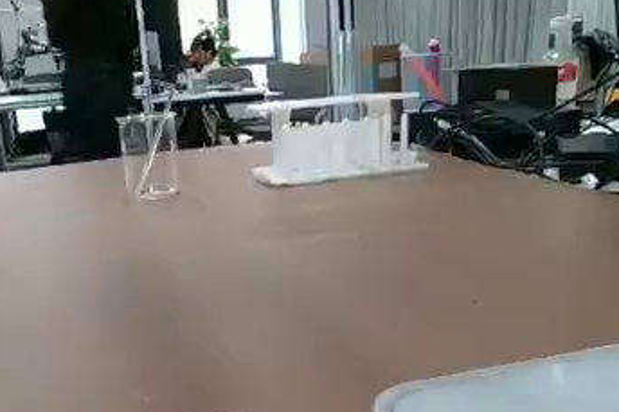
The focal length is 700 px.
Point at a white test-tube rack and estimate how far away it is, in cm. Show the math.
Pixel: (344, 144)
Edges: (271, 142), (408, 131)
Apparent size = √((408 - 271)² + (142 - 131)²) = 137 px
True size ≈ 18.7 cm
Distance = focal length · true size / apparent size = 700 · 18.7 / 137 = 95.5 cm
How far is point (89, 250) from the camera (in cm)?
63.9
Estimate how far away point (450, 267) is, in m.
0.513
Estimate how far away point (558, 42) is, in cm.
129.4
